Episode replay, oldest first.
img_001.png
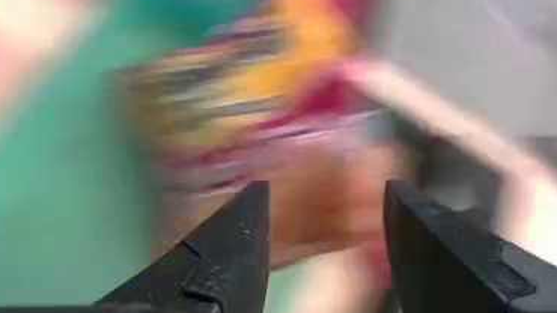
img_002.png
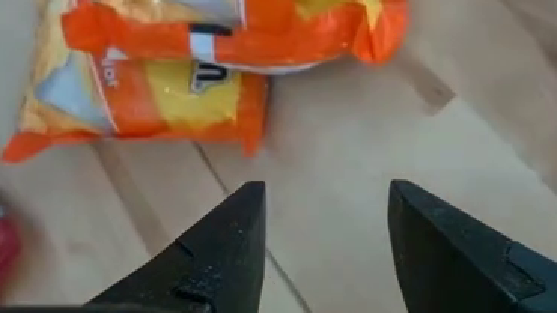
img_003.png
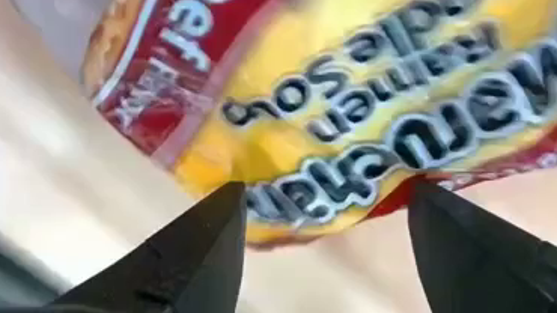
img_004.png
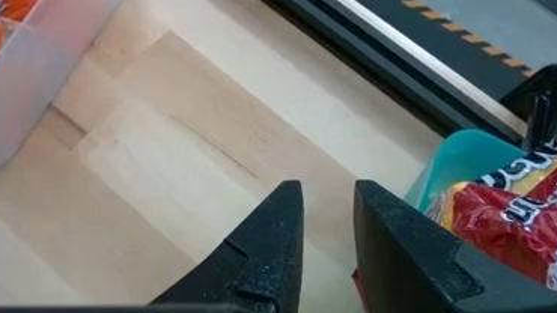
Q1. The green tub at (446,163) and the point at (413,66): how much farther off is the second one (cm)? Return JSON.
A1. {"estimate_cm": 6.5}

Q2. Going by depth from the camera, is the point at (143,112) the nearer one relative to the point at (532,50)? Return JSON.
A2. {"estimate": true}

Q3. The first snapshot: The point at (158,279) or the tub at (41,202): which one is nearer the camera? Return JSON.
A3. {"estimate": "point at (158,279)"}

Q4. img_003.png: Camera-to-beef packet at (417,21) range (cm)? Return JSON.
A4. {"estimate_cm": 7.8}

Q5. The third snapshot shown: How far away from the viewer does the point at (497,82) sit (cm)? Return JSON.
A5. {"estimate_cm": 8.2}

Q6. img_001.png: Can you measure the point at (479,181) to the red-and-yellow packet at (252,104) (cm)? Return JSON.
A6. {"estimate_cm": 19.3}

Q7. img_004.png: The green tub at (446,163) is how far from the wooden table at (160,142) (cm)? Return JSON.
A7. {"estimate_cm": 14.2}

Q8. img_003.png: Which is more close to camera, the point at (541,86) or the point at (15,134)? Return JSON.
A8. {"estimate": "point at (541,86)"}

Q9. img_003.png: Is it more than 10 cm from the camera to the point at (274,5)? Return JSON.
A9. {"estimate": false}

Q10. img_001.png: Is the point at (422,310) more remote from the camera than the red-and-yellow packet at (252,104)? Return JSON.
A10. {"estimate": false}

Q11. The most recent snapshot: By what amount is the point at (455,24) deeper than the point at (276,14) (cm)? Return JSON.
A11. {"estimate_cm": 102.3}

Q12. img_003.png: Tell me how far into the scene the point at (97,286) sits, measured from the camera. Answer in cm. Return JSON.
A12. {"estimate_cm": 6.4}

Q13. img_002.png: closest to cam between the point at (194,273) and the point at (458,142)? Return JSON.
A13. {"estimate": "point at (194,273)"}

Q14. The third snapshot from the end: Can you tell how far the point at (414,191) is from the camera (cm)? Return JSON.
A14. {"estimate_cm": 10.0}

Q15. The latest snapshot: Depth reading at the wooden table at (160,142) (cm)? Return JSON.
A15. {"estimate_cm": 25.8}

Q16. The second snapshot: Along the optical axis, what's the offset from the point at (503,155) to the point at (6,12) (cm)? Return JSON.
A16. {"estimate_cm": 12.1}

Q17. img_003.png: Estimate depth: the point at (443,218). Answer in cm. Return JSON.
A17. {"estimate_cm": 9.0}

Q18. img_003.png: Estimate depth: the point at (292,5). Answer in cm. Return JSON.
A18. {"estimate_cm": 8.0}

